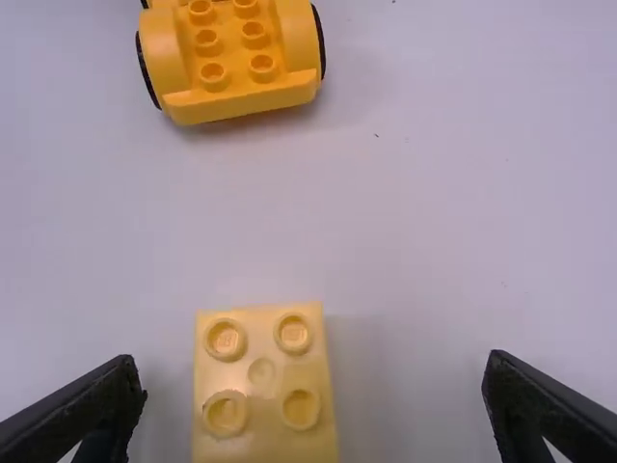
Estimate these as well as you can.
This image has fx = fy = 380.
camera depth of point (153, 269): 12 centimeters
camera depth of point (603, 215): 13 centimeters
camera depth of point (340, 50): 16 centimeters
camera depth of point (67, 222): 12 centimeters
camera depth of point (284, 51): 12 centimeters
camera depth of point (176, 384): 10 centimeters
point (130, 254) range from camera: 12 centimeters
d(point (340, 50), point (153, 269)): 11 centimeters
